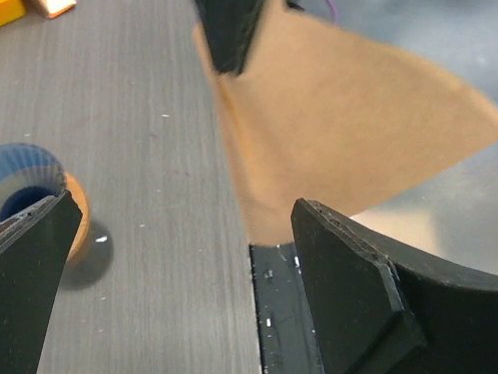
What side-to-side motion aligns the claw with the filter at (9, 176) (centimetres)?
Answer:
15.4 centimetres left
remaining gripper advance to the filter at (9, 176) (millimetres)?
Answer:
About 125 millimetres
